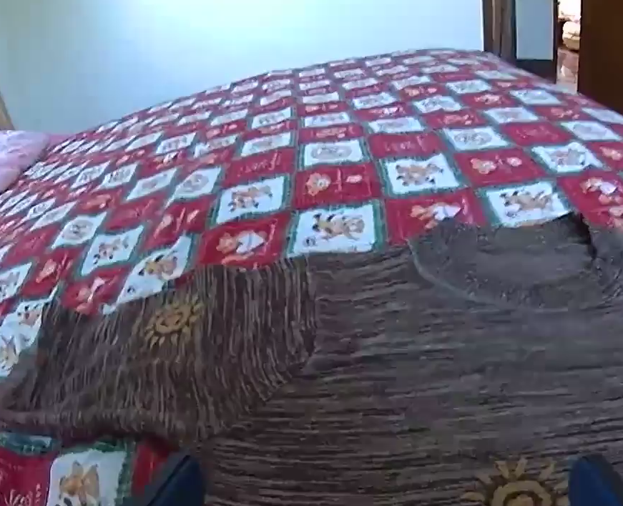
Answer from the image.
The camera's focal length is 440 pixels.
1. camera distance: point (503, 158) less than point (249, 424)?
no
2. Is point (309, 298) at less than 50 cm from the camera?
yes
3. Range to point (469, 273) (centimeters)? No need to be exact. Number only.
30
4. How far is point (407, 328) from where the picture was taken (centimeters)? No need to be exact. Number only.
27
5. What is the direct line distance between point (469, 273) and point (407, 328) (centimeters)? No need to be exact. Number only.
7
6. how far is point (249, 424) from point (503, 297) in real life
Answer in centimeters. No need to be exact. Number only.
18
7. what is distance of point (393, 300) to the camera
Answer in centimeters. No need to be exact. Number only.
29
